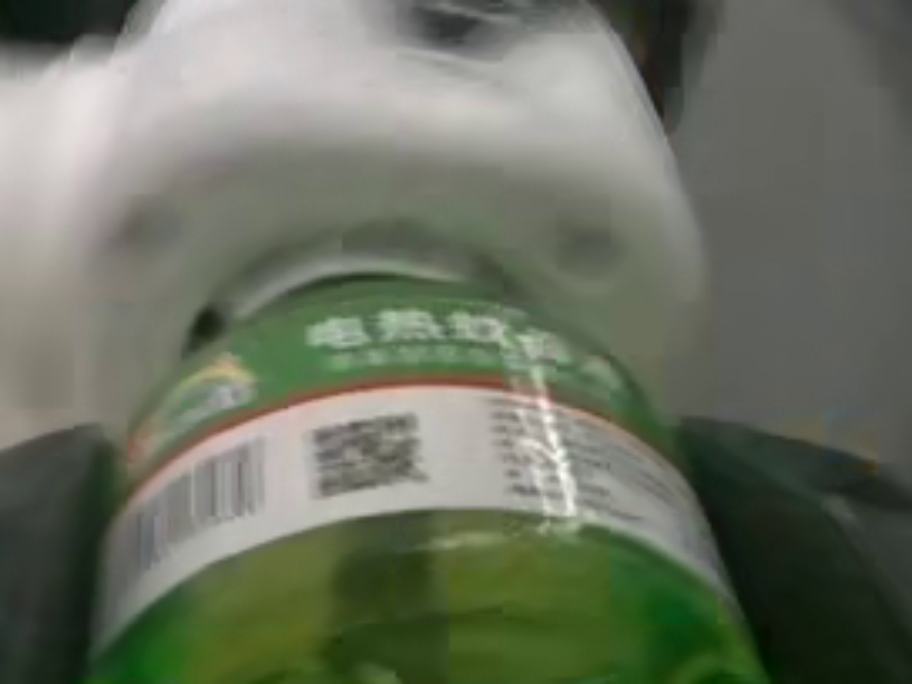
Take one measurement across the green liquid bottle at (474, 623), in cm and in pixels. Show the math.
Actual span ≈ 3.5 cm
Edges: (102, 623), (739, 623)
Span in the image = 739 − 102 = 637 px
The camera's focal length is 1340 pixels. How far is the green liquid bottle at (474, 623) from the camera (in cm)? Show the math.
Distance from the camera = focal length × actual span / span in the image = 1340 × 3.5 / 637 = 7.4 cm
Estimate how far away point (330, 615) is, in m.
0.070
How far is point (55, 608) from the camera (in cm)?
7.5
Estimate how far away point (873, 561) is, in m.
0.071
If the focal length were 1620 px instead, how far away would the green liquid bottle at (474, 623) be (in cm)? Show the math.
Distance from the camera = focal length × actual span / span in the image = 1620 × 3.5 / 637 = 8.9 cm
